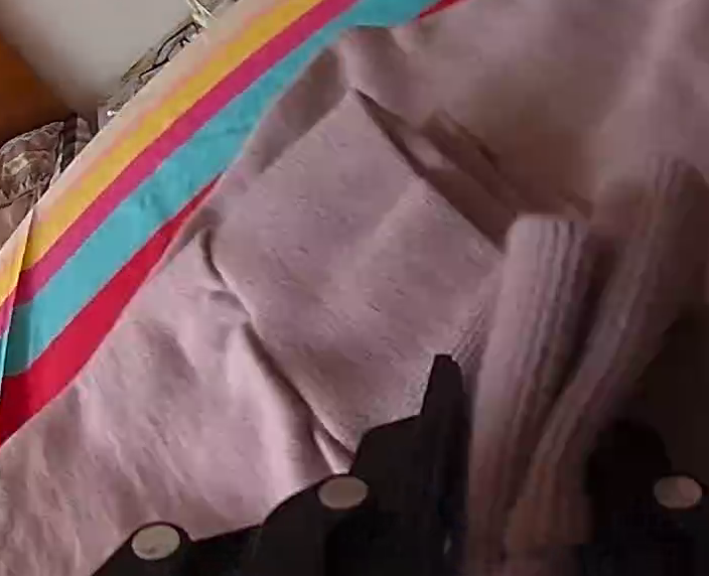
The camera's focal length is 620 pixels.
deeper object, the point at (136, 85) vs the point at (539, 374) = The point at (136, 85)
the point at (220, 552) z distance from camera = 0.078 metres
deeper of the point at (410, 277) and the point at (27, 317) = The point at (27, 317)
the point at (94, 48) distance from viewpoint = 1.387 metres
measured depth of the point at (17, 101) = 1.330 metres
